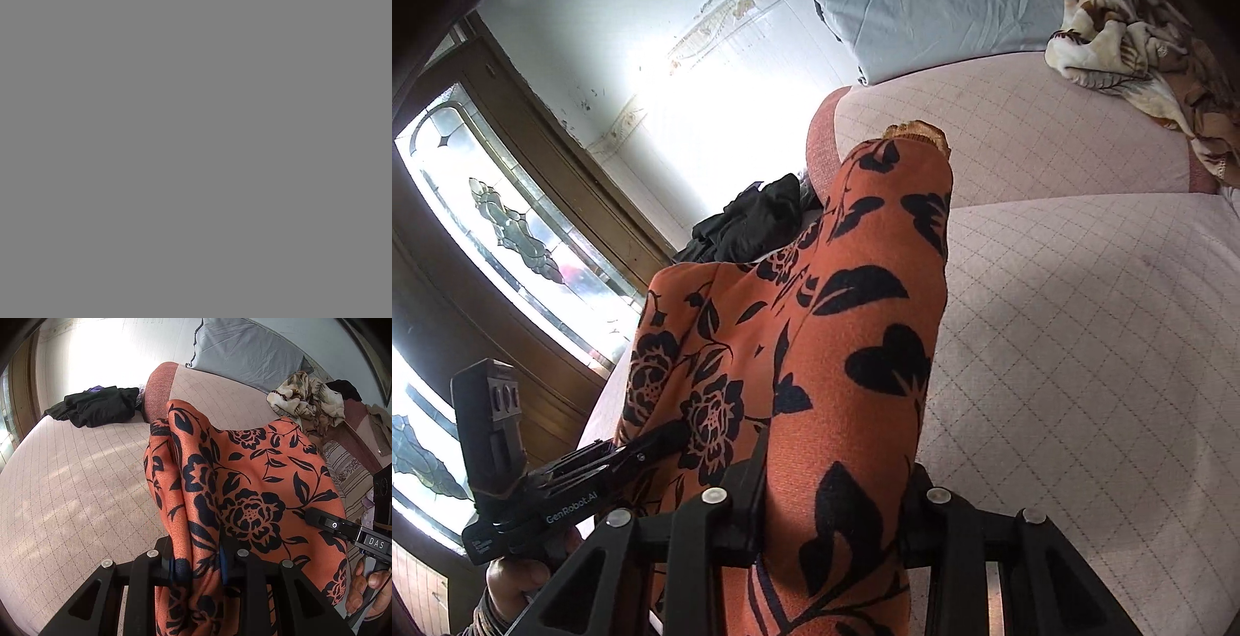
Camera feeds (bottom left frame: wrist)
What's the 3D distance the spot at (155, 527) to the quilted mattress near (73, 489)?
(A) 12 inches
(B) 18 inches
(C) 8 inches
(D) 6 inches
C
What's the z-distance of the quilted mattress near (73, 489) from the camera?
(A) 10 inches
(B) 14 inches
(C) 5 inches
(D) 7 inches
A
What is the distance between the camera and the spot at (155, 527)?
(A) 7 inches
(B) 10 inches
B
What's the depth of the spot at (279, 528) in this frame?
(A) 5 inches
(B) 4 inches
A
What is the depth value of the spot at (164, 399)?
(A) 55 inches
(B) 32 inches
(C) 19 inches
C
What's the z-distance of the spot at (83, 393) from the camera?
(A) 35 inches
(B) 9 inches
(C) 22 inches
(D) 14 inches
D
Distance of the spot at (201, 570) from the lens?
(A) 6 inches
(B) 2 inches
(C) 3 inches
C
